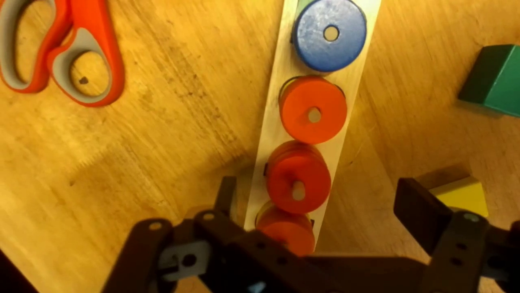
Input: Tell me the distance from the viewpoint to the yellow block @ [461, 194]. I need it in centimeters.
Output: 19.7 centimeters
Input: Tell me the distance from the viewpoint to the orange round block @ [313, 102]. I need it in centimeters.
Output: 16.1 centimeters
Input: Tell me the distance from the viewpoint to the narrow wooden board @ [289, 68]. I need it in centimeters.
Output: 17.6 centimeters
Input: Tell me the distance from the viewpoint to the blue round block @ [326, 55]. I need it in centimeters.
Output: 15.4 centimeters
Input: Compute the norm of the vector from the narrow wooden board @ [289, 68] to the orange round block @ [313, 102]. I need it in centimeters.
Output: 2.9 centimeters
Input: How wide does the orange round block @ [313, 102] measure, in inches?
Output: 1.4 inches
